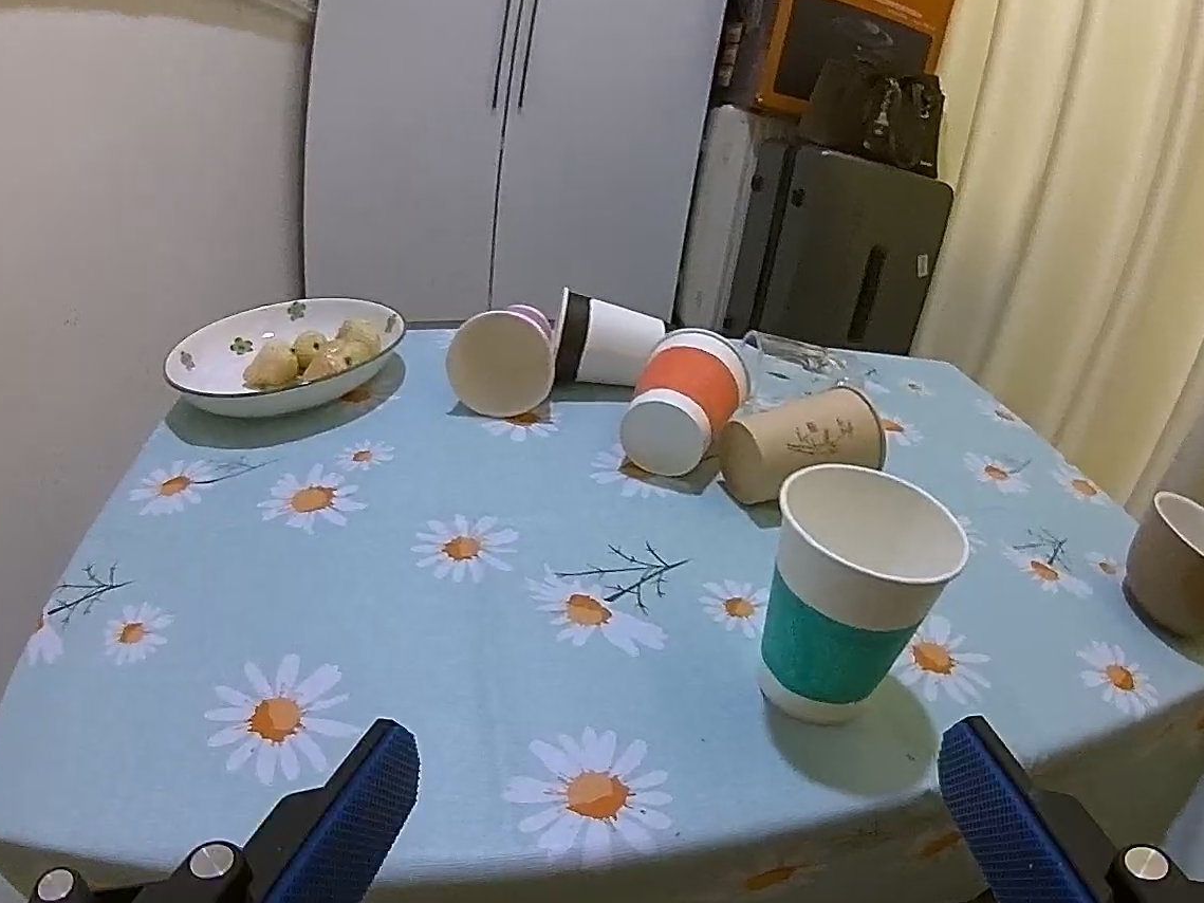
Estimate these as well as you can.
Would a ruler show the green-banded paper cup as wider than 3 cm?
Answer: Yes
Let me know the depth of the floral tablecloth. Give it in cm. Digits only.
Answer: 29.0
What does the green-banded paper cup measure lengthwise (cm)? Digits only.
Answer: 10.4
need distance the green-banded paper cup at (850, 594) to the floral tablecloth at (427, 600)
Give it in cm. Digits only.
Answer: 19.1
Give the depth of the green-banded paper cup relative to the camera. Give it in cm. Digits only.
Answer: 22.0
